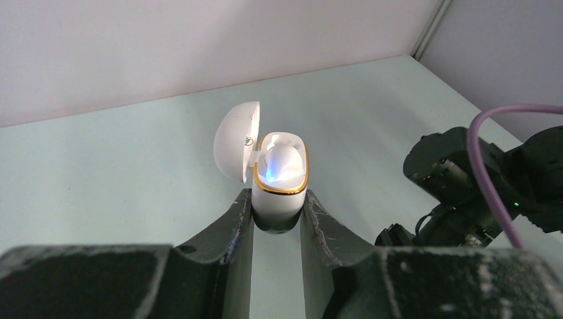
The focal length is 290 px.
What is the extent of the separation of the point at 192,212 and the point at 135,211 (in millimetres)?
85

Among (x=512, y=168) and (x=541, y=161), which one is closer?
(x=541, y=161)

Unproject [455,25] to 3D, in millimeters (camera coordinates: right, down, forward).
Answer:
(495, -386, 814)

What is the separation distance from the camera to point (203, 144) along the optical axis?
0.548m

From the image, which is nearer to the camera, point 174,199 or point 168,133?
point 174,199

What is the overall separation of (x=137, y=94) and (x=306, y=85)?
386 mm

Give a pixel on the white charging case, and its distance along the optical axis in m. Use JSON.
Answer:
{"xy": [281, 181], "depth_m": 0.113}

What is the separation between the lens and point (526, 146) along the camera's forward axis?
0.270 meters

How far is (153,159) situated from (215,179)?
11.8 centimetres

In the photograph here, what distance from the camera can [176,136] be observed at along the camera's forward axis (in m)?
0.549

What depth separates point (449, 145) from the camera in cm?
25.9

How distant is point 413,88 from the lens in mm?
785

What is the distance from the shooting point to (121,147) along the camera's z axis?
51.3 centimetres

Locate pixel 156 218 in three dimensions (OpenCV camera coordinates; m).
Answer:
(-0.195, 0.091, 0.437)

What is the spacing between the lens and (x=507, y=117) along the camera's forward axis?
74.9cm

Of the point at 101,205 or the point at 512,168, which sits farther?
the point at 101,205

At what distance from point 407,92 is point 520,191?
1.854ft

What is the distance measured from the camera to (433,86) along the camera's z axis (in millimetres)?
808
